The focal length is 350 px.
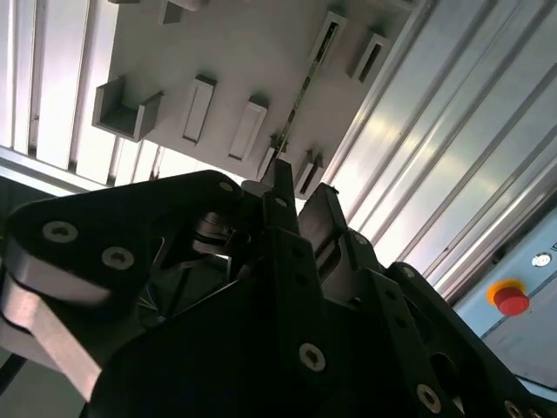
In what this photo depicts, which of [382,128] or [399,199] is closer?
[382,128]

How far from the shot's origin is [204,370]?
62 millimetres

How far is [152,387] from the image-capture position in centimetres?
5.5

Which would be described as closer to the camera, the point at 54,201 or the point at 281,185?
the point at 54,201

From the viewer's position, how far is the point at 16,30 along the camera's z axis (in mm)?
281

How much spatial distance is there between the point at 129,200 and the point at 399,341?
0.074 metres

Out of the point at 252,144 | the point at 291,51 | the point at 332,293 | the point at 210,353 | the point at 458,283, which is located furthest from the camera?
the point at 458,283

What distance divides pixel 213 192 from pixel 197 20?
212 mm

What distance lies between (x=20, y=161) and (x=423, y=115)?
15.40 inches

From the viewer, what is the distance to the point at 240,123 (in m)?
0.296

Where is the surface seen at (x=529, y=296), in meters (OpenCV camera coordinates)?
(0.267, 0.095, 0.360)

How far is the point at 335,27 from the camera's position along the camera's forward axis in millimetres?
242

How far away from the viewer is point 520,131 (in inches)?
11.96

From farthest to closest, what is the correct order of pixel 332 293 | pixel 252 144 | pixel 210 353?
pixel 252 144
pixel 332 293
pixel 210 353

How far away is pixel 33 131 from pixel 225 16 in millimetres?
222

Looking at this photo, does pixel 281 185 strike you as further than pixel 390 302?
Yes

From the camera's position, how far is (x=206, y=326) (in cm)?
7.0

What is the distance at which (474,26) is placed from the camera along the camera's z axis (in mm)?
263

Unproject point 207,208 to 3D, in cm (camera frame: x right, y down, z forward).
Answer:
(-2.2, 0.1, 10.8)

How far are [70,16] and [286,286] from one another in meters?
0.308

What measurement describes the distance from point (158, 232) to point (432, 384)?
0.073 meters

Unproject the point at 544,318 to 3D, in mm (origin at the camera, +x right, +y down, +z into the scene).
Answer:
(297, 124, 379)

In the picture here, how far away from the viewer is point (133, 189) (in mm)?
93
